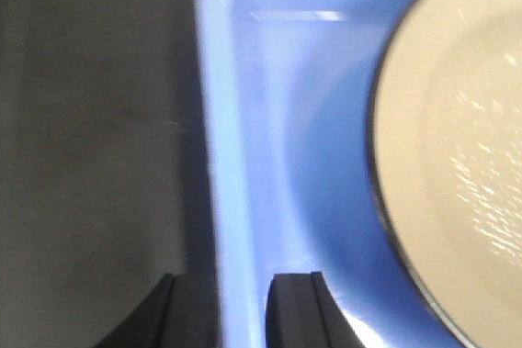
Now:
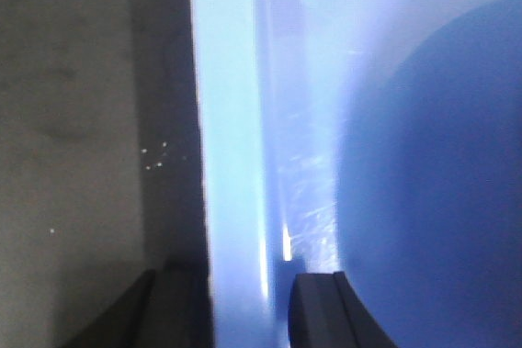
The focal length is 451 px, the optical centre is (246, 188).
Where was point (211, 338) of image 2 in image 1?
[214, 223]
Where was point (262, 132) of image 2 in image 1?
[233, 91]
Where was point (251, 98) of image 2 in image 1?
[227, 74]
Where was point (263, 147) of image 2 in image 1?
[234, 98]
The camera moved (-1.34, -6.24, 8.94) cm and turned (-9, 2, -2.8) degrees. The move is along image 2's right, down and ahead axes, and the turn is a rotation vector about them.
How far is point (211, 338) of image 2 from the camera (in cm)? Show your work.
In image 1: (214, 223)
Lens distortion: small
With the camera's turn undone = (214, 223) rotated by (9, -2, 2.8) degrees = (198, 150)
Disparity in y = 150 - 338 = -188 px
Pixels from centre = 150 - 188 = -38 px
Depth = (focal length * move down - pixels from centre * move ahead) / disparity = (451 * (-6.24) - (-38) * 8.94) / (-188) = (-2814.24 - (-339.72)) / (-188) = -2474.52 / (-188) = 13.2 cm
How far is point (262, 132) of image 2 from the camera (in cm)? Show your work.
In image 1: (233, 91)
Lens distortion: small
With the camera's turn undone = (233, 91) rotated by (9, -2, 2.8) degrees = (223, 12)
Disparity in y = 12 - 132 = -120 px
Pixels from centre = 12 - 188 = -176 px
Depth = (focal length * move down - pixels from centre * move ahead) / disparity = (451 * (-6.24) - (-176) * 8.94) / (-120) = (-2814.24 - (-1573.44)) / (-120) = -1240.8 / (-120) = 10.3 cm
